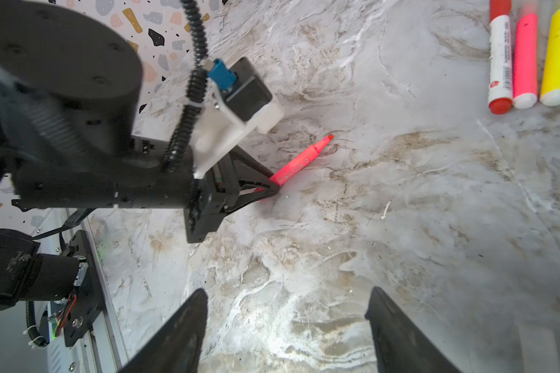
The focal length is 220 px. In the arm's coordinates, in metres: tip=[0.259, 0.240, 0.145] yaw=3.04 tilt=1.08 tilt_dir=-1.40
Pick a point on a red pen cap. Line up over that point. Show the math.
Red pen cap: at (500, 2)
Spot straight below the gripper: (352, 308)
Gap right in the image ≈ 0.203 m
Gap up in the image ≈ 0.261 m
Image right, in the arm's axes = (cos(yaw), sin(yaw)) = (cos(3.04), sin(3.04)) = (-0.995, 0.101)
Image up, in the arm's axes = (-sin(yaw), cos(yaw)) = (-0.101, -0.995)
Move = gap right * image right + gap up * image up = 0.203 * (-0.995, 0.101) + 0.261 * (-0.101, -0.995) = (-0.228, -0.239) m
New position = tip + move = (0.259, 0.240) + (-0.228, -0.239) = (0.031, 0.001) m
Length of the move = sqrt((-0.228)^2 + (-0.239)^2) = 0.330 m
Lined up before the move (within 0.02 m)? 0.330 >= 0.02, so no
